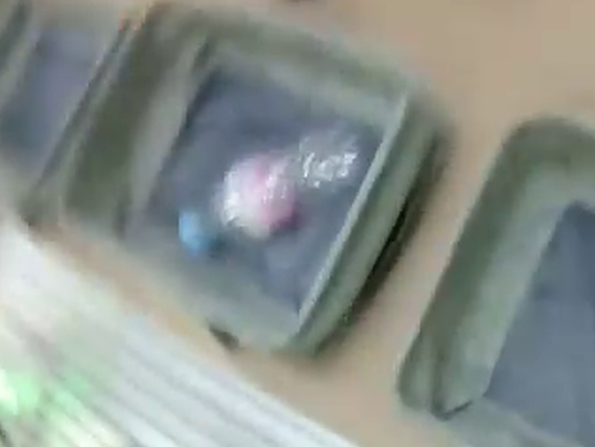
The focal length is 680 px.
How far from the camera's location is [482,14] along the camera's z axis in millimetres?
567

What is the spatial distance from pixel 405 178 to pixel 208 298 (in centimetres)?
17.8

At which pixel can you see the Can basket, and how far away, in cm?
(447, 351), 46.4 cm

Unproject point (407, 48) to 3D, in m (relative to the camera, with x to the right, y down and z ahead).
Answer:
(0.094, -0.157, 0.593)

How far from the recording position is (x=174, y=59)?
649 millimetres

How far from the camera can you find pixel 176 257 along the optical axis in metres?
0.631

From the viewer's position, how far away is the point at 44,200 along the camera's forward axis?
668 millimetres

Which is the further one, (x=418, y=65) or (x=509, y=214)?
(x=418, y=65)

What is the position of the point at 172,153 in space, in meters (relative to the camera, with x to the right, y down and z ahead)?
(-0.124, -0.069, 0.667)

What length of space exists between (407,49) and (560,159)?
0.186 m

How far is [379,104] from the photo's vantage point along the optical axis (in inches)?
21.61

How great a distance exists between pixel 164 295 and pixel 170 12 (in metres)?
0.256

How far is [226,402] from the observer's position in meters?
0.730

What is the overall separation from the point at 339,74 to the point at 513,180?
6.45 inches

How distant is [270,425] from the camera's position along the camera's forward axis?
69.7 centimetres

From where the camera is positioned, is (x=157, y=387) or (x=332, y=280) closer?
(x=332, y=280)

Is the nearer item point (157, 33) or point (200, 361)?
point (157, 33)

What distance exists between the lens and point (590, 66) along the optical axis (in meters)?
0.506
